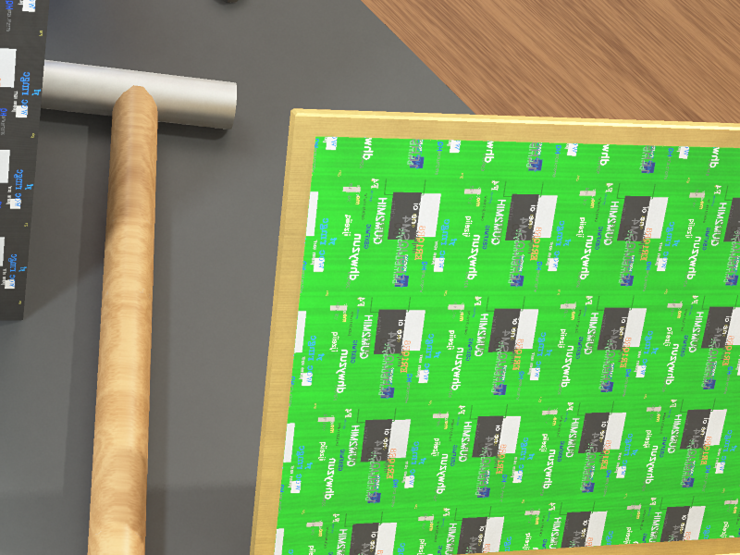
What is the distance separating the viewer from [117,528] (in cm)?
63.3

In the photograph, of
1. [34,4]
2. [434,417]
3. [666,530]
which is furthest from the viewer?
[666,530]

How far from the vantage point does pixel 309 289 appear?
0.597 meters

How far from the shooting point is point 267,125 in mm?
843

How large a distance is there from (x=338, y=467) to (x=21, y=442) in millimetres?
155

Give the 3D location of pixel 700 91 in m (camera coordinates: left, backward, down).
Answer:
(-0.461, -2.023, -0.260)

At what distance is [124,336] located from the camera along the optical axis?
697mm

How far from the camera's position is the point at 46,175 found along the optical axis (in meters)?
0.781

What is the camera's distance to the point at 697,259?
644mm

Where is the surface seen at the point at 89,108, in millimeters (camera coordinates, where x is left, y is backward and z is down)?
(155, -802, -93)

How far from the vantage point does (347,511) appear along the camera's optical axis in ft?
2.115

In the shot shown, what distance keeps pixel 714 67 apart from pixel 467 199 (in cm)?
155.2

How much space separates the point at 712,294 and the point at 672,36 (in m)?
1.501

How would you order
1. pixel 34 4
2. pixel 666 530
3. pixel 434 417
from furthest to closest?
pixel 666 530
pixel 434 417
pixel 34 4

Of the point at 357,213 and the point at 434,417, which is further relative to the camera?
the point at 434,417

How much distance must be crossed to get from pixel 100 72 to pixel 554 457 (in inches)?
13.14

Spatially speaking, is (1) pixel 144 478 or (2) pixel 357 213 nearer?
(2) pixel 357 213

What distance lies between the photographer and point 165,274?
2.487ft

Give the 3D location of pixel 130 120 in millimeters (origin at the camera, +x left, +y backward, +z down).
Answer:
(130, -785, -85)

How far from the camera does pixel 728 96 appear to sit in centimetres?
203.0

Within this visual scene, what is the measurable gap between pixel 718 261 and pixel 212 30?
0.372 meters

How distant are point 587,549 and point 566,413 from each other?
7.8 cm
